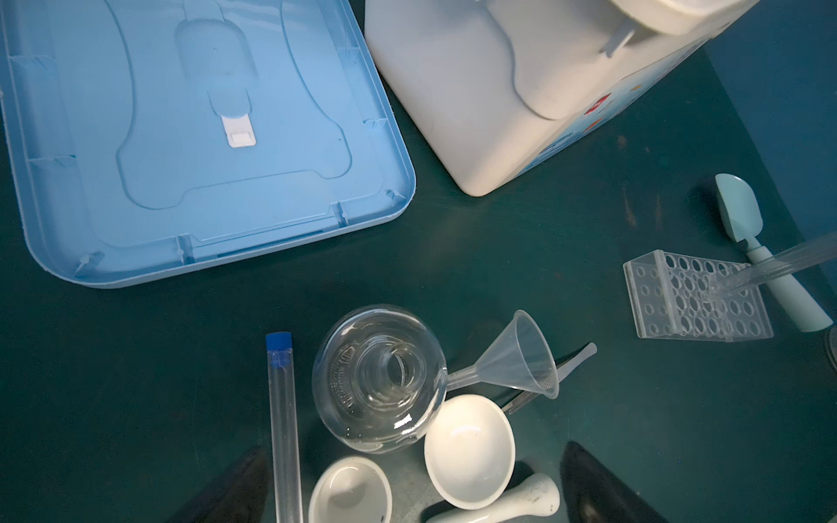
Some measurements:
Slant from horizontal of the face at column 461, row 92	86 degrees
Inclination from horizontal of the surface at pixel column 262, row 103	1 degree
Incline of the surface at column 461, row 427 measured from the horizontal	8 degrees
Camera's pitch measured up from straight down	26 degrees
